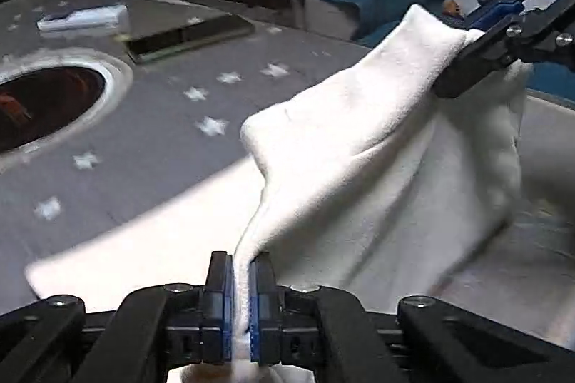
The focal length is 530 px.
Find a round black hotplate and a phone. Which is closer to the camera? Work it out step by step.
Round black hotplate: at (31, 105), depth ≈ 60.2 cm
Phone: at (174, 41), depth ≈ 67.0 cm
Depths: 60.2 < 67.0
Closer to the camera: round black hotplate
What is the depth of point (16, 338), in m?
0.081
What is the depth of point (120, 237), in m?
0.359
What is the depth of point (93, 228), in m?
0.379
